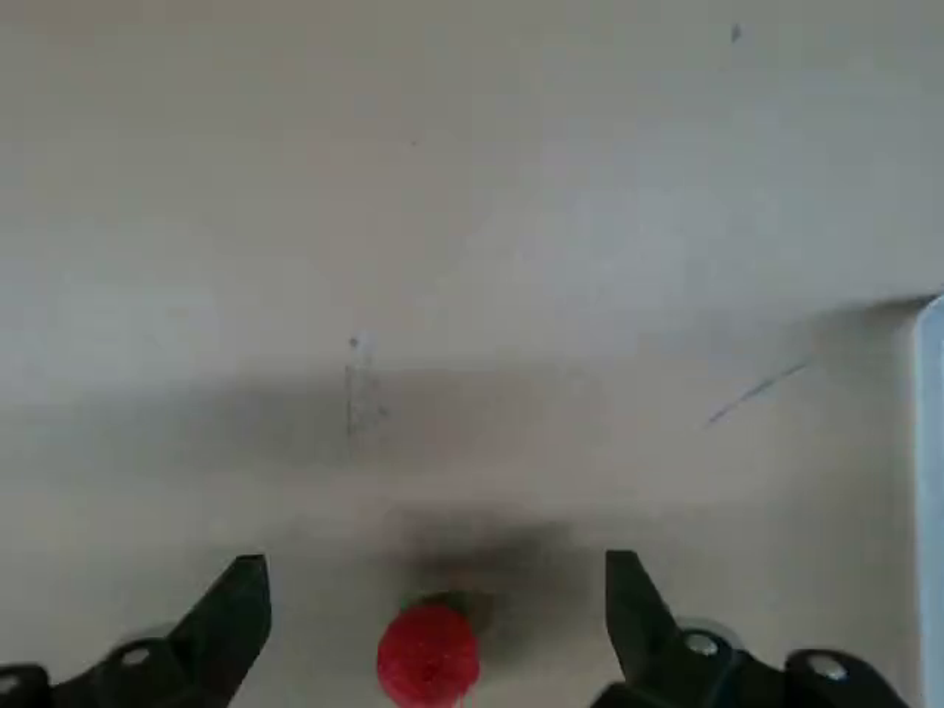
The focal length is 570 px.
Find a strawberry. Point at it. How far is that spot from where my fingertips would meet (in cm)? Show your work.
Where the fingertips would meet: at (442, 556), depth ≈ 15.6 cm
Strawberry: at (428, 649), depth ≈ 16.6 cm
Forward = object depth - fingertip depth = 16.6 - 15.6 = 1.0 cm
Right of the fingertips ≈ -0.5 cm
Down from the fingertips ≈ 3.1 cm
Distance = sqrt(forward^2 + right^2 + down^2) = sqrt(1.0^2 + (-0.5)^2 + 3.1^2) = 3.3 cm
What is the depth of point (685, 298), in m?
0.179
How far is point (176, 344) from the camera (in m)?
0.186
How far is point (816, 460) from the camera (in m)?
0.179
